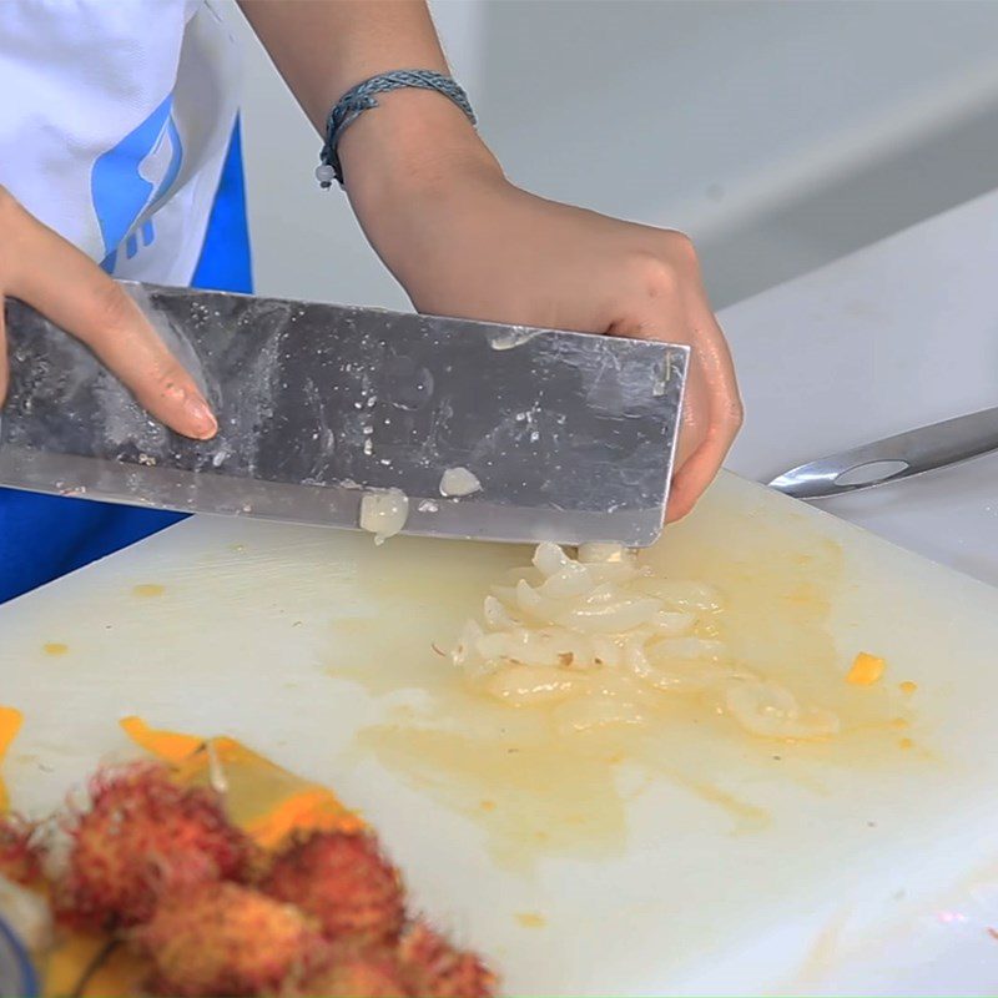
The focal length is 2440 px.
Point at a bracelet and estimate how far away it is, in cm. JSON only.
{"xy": [368, 101], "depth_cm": 84.4}
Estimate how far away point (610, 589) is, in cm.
74.2
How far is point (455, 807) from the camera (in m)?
0.668
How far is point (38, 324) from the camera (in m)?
0.733
